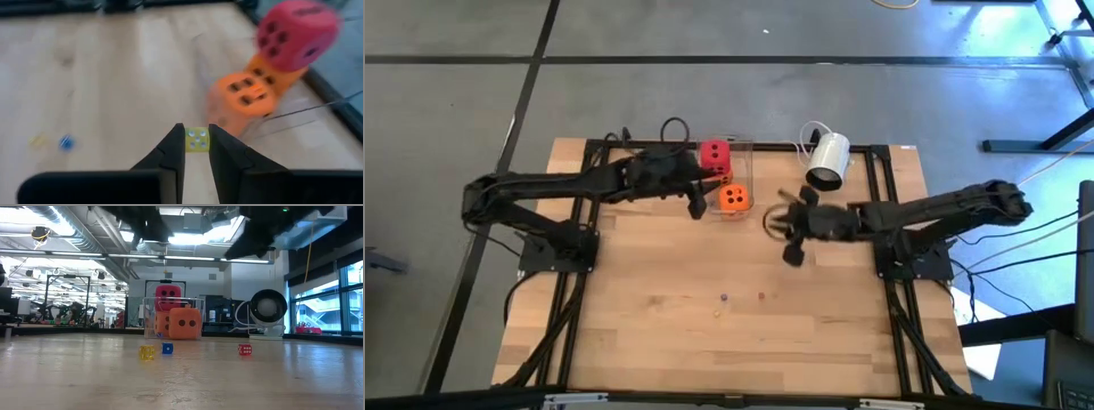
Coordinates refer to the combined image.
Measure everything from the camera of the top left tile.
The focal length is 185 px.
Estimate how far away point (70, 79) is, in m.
0.363
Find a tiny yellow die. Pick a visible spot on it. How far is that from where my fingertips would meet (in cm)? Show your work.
Where the fingertips would meet: pixel (198, 133), depth ~ 10.9 cm
Tiny yellow die: pixel (197, 139), depth ~ 10.3 cm
Forward = object depth - fingertip depth = 10.3 - 10.9 = -0.6 cm
Right of the fingertips ~ -0.1 cm
Down from the fingertips ~ 0.3 cm
Straight-line distance = sqrt(forward**2 + right**2 + down**2) = sqrt((-0.6)**2 + (-0.1)**2 + 0.3**2) = 0.7 cm
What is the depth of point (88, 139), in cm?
29.5
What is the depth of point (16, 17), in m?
0.466
